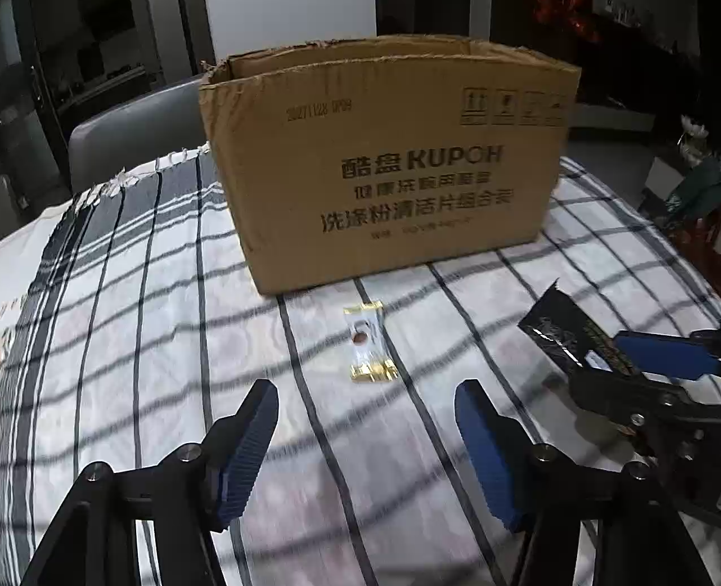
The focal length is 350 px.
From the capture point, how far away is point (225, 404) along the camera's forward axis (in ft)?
0.622

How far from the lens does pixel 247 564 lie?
0.413 feet

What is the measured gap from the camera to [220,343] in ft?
0.724

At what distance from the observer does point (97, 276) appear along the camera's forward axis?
0.281 metres

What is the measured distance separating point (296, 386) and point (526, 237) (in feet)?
0.700

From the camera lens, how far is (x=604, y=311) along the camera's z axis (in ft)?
0.713

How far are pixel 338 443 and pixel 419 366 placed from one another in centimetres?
6.6

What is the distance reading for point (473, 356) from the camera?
204 millimetres

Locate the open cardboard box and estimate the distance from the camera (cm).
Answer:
(393, 167), 19.0 cm

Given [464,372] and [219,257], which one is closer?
[464,372]

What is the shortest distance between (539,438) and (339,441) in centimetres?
11.2

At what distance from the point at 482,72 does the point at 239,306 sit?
0.222m

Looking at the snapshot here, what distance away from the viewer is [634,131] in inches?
85.59

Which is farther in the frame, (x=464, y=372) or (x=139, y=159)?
(x=139, y=159)

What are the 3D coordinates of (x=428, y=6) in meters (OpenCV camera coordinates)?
(0.596, -2.562, 2.258)

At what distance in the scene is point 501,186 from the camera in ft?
0.713

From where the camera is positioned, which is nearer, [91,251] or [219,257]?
[219,257]

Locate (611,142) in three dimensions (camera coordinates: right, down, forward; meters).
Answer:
(2.200, -1.335, 2.237)
